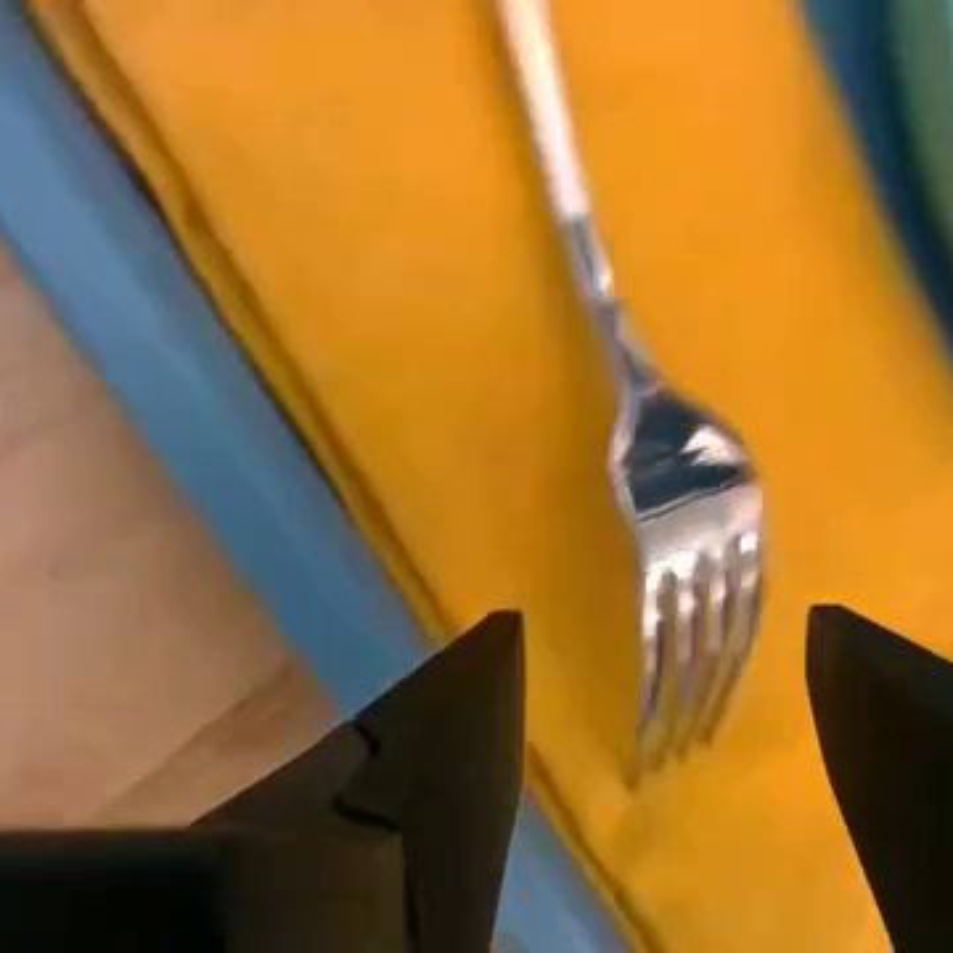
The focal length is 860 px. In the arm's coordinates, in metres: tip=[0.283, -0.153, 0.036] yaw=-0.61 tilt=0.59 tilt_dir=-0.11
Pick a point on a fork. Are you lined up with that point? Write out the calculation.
Fork: pixel (681, 472)
Where the gripper would land: (550, 594)
Gap right in the image ≈ 0.014 m
Gap up in the image ≈ 0.020 m
Image right, in the arm's axes = (cos(yaw), sin(yaw)) = (cos(-0.61), sin(-0.61)) = (0.820, -0.573)
Image up, in the arm's axes = (-sin(yaw), cos(yaw)) = (0.573, 0.820)
Move = gap right × image right + gap up × image up = 0.014 × (0.820, -0.573) + 0.020 × (0.573, 0.820) = (0.023, 0.008) m
Target = tip + move = (0.283, -0.153) + (0.023, 0.008) = (0.306, -0.145) m
Length of the move = √(0.023² + 0.008²) = 0.024 m
Lined up (within 0.02 m)? 0.024 ≥ 0.02, so no
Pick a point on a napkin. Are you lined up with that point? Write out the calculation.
Napkin: pixel (316, 117)
Where the gripper would land: (550, 594)
Gap right in the image ≈ -0.033 m
Gap up in the image ≈ 0.068 m
Image right, in the arm's axes = (cos(yaw), sin(yaw)) = (cos(-0.61), sin(-0.61)) = (0.820, -0.573)
Image up, in the arm's axes = (-sin(yaw), cos(yaw)) = (0.573, 0.820)
Move = gap right × image right + gap up × image up = -0.033 × (0.820, -0.573) + 0.068 × (0.573, 0.820) = (0.012, 0.075) m
Target = tip + move = (0.283, -0.153) + (0.012, 0.075) = (0.295, -0.078) m
Length of the move = √(0.012² + 0.075²) = 0.076 m
Lined up (within 0.02 m)? 0.076 ≥ 0.02, so no
